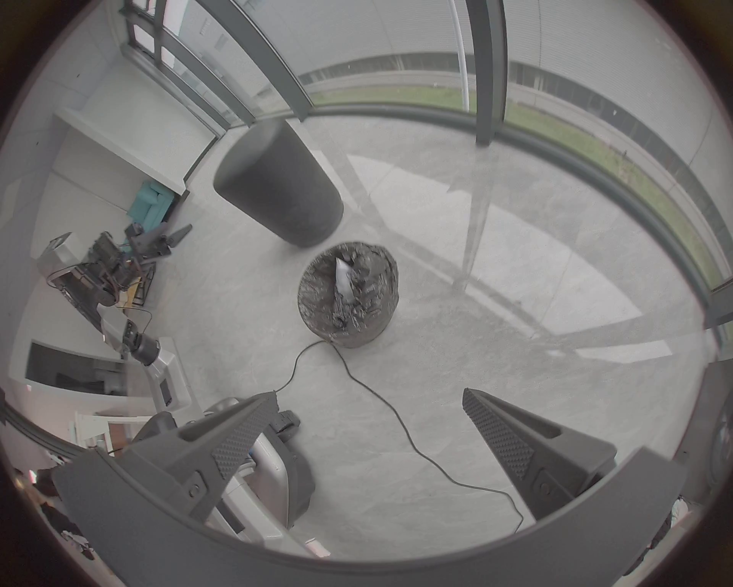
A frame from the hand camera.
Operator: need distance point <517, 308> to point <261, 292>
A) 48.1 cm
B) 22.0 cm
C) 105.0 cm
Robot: C
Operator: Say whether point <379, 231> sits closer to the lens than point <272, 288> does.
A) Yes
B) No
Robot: A
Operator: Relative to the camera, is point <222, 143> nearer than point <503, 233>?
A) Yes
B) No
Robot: B
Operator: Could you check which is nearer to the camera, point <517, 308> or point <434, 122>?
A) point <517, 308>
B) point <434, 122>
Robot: A
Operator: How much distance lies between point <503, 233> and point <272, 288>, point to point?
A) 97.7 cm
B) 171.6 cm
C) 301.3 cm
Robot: A
